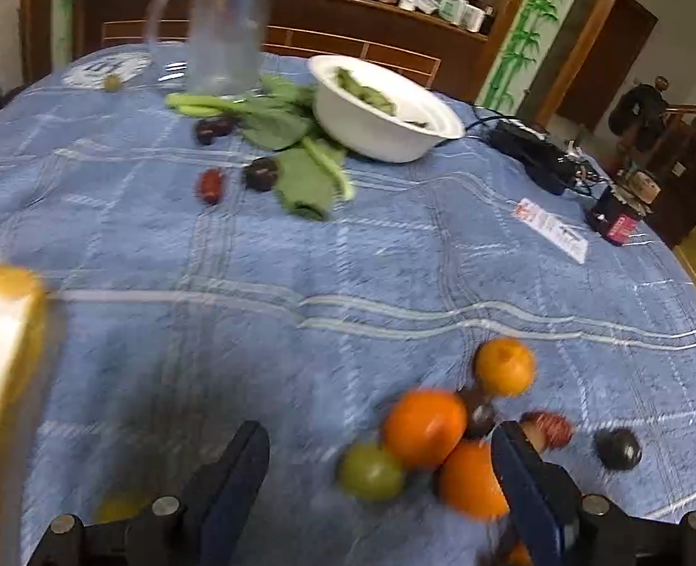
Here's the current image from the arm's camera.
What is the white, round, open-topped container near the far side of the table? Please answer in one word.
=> Bowl
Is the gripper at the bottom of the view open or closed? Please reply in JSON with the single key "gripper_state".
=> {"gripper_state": "open"}
Depth-wise, point (389, 268) or point (161, 345): which comes first?
=> point (161, 345)
Is point (281, 509) nearer than 3 inches to the camera or not?
=> no
Estimate how far from the lens the green fruit near (370, 470) is. Round it.
=> 5 inches
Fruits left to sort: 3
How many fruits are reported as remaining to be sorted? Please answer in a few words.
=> 3 fruits
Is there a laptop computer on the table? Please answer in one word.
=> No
Can you tell how far point (493, 219) is from the camera? Round it.
=> 13 inches
